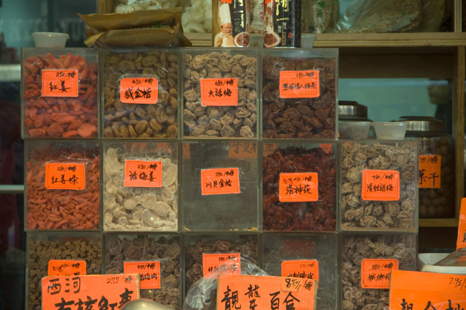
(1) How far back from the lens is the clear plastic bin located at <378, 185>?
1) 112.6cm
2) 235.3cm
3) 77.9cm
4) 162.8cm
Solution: 4) 162.8cm
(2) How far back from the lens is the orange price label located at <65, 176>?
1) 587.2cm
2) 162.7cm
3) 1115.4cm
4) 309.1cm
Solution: 2) 162.7cm
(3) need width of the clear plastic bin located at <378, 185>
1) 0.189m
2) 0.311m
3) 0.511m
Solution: 1) 0.189m
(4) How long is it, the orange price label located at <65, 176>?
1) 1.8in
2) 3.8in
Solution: 2) 3.8in
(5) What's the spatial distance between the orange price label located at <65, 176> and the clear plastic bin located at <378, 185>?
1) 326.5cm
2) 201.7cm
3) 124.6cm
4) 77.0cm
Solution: 4) 77.0cm
